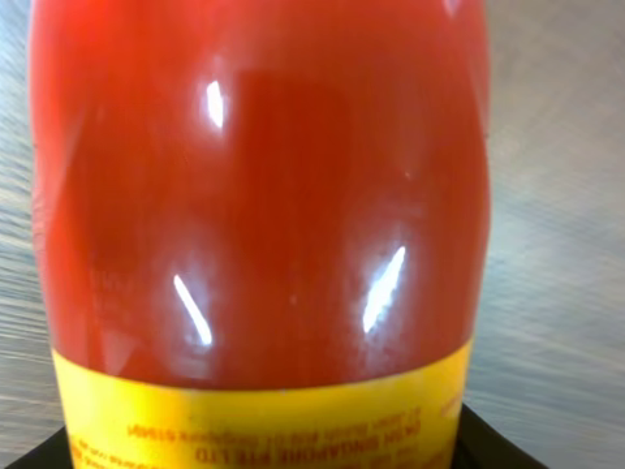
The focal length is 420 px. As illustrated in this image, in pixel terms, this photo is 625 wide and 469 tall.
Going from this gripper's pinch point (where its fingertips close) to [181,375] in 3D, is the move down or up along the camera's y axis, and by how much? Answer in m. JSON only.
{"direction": "up", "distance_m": 0.019}

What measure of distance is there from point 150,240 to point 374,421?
0.033m

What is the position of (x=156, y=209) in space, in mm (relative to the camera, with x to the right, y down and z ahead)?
(-20, -3, 53)

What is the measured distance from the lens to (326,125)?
0.199 feet

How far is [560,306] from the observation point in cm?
17.5

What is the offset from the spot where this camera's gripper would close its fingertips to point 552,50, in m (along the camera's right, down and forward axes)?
(0.088, -0.095, 0.050)

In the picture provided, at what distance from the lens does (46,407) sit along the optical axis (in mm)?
121

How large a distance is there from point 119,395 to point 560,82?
0.164 metres

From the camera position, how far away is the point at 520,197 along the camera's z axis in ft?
0.511

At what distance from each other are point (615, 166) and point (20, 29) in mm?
198

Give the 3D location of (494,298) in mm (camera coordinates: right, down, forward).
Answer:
(67, 24, 164)

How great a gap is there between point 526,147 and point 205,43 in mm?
128

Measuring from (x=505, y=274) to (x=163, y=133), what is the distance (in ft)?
0.469

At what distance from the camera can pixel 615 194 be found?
169 millimetres

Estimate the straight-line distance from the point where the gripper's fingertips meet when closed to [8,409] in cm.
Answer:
8.6

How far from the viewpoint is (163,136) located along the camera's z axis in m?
0.056

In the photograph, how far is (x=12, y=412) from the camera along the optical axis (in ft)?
0.387

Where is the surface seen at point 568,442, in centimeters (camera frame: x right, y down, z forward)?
(11.4, 9.3, 19.7)

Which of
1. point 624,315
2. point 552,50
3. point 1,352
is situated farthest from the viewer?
point 624,315

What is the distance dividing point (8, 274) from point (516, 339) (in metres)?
0.177

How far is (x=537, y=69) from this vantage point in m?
0.145

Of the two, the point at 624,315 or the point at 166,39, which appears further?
the point at 624,315

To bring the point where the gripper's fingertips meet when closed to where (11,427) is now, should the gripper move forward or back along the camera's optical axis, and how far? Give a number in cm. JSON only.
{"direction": "forward", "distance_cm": 2.4}

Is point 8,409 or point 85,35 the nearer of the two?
point 85,35

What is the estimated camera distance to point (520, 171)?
153 mm

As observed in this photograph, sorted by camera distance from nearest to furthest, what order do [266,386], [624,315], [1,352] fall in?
[266,386]
[1,352]
[624,315]
